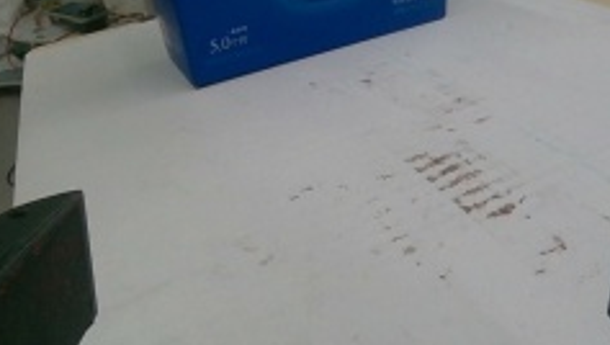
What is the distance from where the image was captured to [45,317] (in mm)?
77

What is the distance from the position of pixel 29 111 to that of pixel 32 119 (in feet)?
0.063

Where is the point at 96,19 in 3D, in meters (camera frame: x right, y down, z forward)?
(-1.003, -0.736, 2.682)

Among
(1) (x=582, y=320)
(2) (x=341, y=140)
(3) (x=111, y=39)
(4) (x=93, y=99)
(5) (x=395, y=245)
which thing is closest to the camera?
(1) (x=582, y=320)

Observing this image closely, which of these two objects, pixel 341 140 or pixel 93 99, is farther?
pixel 93 99

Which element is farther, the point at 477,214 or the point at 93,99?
the point at 93,99

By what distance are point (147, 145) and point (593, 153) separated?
0.918ft

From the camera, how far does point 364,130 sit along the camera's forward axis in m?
0.367

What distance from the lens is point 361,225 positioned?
0.284m

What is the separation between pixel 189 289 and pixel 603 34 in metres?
0.388

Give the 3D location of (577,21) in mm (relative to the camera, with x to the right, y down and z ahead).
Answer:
(233, -128, 480)

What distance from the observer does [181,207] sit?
317 mm

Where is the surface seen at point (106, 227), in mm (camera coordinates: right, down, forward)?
(-111, 31, 311)

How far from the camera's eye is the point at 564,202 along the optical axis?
0.280 metres

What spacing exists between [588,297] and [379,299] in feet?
0.276

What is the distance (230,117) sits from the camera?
1.336 feet

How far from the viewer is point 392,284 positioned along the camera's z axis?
0.809ft

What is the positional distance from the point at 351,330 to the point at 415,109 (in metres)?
0.195

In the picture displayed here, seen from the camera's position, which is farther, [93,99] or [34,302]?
[93,99]

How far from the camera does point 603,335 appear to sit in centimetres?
21.0

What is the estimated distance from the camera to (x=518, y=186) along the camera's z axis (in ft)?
0.968

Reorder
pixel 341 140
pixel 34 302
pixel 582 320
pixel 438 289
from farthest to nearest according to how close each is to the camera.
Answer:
pixel 341 140, pixel 438 289, pixel 582 320, pixel 34 302

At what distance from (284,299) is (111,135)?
0.225 m
